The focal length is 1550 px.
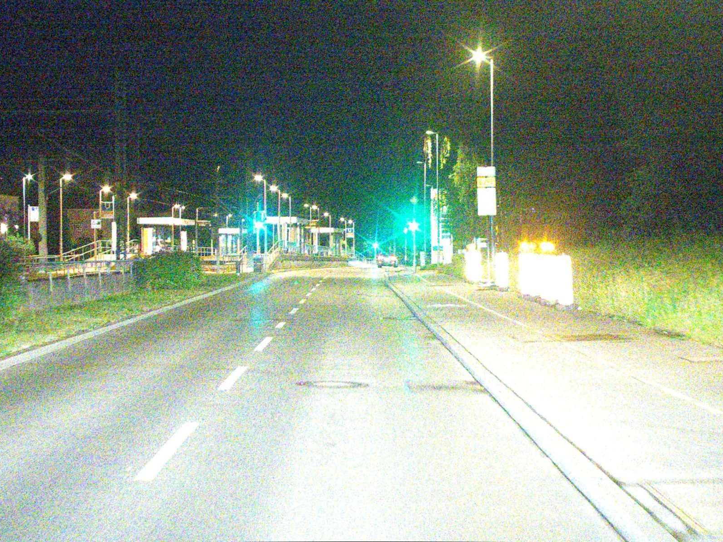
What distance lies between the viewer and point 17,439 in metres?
11.8

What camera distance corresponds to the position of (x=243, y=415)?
13.6m

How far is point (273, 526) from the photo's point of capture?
27.5ft

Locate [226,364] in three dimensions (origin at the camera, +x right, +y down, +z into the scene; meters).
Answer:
(-1.69, 1.17, 19.43)

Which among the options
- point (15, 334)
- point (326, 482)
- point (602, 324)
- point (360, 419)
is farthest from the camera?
point (602, 324)

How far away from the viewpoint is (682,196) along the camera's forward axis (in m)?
47.0

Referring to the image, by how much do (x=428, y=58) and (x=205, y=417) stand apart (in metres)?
58.1

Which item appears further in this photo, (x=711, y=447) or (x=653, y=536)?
(x=711, y=447)

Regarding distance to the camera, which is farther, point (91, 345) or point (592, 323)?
point (592, 323)

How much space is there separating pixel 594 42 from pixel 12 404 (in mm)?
65526

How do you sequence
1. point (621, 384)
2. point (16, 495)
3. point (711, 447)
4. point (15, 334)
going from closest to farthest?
point (16, 495), point (711, 447), point (621, 384), point (15, 334)

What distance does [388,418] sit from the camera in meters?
13.7

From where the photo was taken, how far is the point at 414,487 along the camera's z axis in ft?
32.3

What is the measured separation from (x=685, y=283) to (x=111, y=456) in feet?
58.3

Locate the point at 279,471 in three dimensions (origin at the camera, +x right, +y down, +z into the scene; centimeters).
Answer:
(-54, 133, 1037)

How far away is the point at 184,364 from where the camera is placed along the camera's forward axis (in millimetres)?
19240

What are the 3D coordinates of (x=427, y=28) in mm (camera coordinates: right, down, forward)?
(2986, -10946, 70302)

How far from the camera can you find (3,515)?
8594 millimetres

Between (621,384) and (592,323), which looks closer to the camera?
(621,384)

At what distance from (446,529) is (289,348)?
14149mm

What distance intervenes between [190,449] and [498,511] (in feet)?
10.6

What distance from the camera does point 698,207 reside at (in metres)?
56.6

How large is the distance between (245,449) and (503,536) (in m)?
3.64
